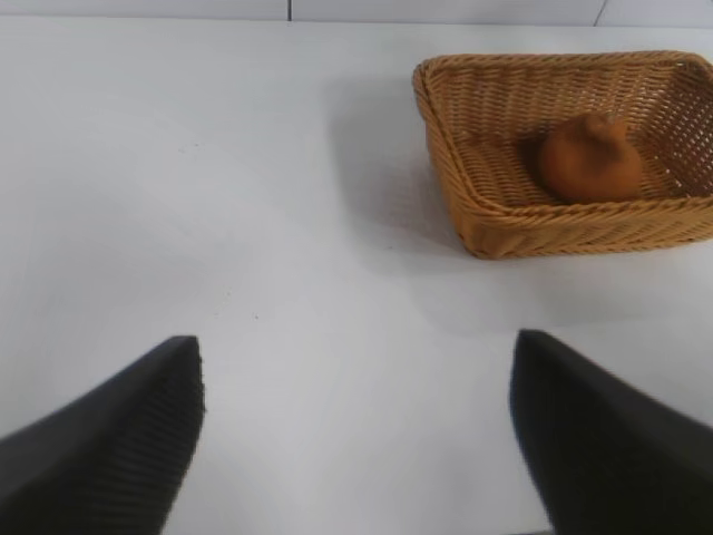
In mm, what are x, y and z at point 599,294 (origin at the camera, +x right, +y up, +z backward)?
(189, -34, -463)

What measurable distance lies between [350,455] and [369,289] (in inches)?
5.07

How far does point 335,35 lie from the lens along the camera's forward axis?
65.7cm

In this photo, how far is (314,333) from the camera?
1.358 ft

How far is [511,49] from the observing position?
2.225ft

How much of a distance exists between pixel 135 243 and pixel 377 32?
0.39m

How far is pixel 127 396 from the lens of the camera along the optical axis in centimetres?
9.1

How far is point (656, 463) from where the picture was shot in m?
0.07

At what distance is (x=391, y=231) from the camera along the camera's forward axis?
483 mm

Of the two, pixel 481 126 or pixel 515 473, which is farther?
pixel 481 126

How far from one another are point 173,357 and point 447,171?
34.1 cm

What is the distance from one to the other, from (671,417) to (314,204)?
0.42m

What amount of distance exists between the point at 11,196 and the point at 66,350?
15.8 cm

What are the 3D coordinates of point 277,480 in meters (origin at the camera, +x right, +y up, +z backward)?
(-0.052, -0.138, -0.348)

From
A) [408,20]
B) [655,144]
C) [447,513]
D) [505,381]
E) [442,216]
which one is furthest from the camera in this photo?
[408,20]

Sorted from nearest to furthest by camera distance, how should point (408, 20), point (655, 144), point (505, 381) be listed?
point (505, 381) → point (655, 144) → point (408, 20)

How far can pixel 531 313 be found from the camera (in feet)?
1.46

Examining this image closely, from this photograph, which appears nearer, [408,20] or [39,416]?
[39,416]

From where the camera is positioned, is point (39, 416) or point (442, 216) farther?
point (442, 216)

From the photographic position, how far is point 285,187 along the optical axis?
501 millimetres

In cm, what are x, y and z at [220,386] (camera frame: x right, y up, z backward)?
(-9.5, -8.9, -38.2)

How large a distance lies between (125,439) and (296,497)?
282 millimetres

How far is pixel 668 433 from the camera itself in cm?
7.8
